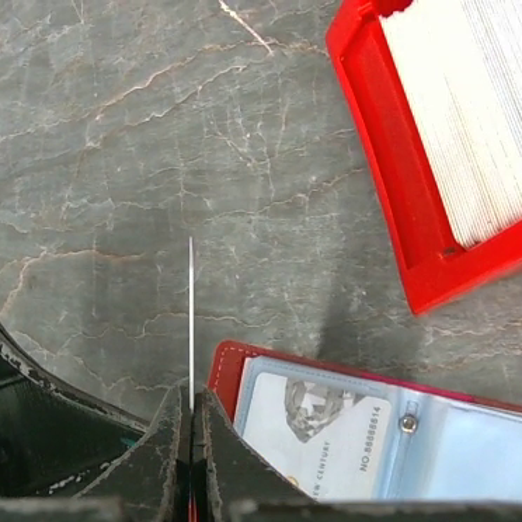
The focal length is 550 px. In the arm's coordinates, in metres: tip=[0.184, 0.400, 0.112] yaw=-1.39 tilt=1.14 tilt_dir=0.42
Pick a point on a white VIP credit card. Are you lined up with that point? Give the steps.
White VIP credit card: pixel (322, 434)
Going straight down, the gripper lands at: (286, 416)
Gap right in the image ~ 0.014 m
Gap up in the image ~ -0.008 m
Image right, in the arm's axes = (cos(yaw), sin(yaw)) = (cos(-1.39), sin(-1.39)) = (0.180, -0.984)
Image up, in the arm's axes = (-sin(yaw), cos(yaw)) = (0.984, 0.180)
Move = gap right * image right + gap up * image up = 0.014 * (0.180, -0.984) + (-0.008) * (0.984, 0.180) = (-0.005, -0.015) m
New position = tip + move = (0.184, 0.400) + (-0.005, -0.015) = (0.179, 0.385) m
Length of the move = sqrt((-0.005)**2 + (-0.015)**2) = 0.016 m
Lined up (within 0.02 m)? 0.016 < 0.02, so yes
